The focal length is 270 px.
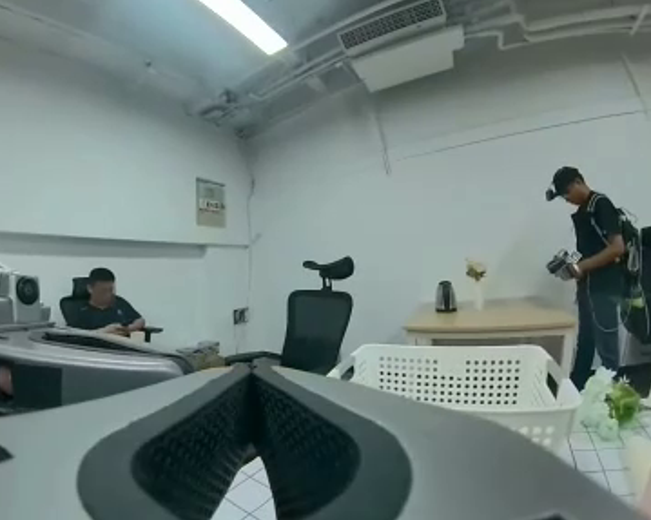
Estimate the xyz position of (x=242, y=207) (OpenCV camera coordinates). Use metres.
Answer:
(-1.117, -0.719, 3.532)

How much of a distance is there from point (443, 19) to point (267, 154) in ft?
8.517

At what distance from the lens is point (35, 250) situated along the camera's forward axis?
134.5 centimetres

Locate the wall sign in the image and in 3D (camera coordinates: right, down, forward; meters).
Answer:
(213, 202), at (-1.351, -0.711, 3.065)

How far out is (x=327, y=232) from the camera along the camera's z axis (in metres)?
3.143

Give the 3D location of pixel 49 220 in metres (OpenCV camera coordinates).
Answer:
(-2.114, -0.281, 1.413)

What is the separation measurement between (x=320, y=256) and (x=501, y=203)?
6.256 feet

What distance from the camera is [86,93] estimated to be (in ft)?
5.220

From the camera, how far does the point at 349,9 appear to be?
6.845ft

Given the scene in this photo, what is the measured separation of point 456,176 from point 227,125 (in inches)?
114.73

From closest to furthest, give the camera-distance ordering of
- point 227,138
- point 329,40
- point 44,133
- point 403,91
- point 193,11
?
point 44,133 → point 193,11 → point 329,40 → point 403,91 → point 227,138

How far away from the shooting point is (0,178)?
103.4cm

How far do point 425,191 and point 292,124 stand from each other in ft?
6.163

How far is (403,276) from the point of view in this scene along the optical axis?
2.784 metres

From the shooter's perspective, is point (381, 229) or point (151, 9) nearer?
point (151, 9)

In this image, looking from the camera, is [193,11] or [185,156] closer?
[193,11]

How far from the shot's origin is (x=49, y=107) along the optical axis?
1311 millimetres

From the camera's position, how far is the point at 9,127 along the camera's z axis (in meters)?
1.039
